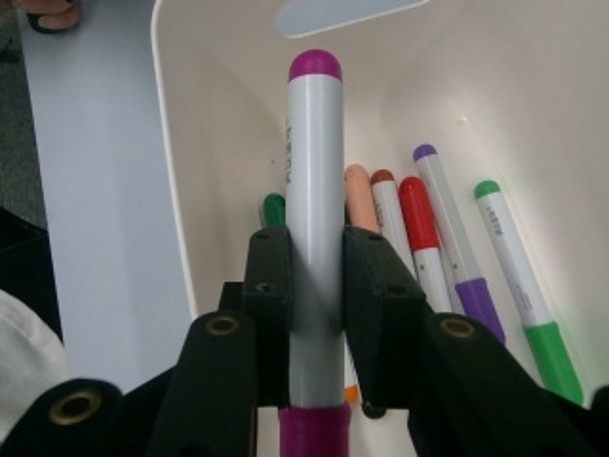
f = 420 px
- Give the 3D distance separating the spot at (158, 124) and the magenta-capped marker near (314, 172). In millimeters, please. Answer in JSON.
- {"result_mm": 231}
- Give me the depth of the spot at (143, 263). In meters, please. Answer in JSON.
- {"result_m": 0.275}
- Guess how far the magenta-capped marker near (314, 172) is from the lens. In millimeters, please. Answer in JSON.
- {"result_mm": 104}
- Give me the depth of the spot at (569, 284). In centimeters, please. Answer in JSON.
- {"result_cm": 24.3}
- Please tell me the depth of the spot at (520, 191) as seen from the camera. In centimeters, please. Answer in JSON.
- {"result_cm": 26.1}
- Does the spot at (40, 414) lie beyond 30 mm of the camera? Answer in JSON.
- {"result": true}
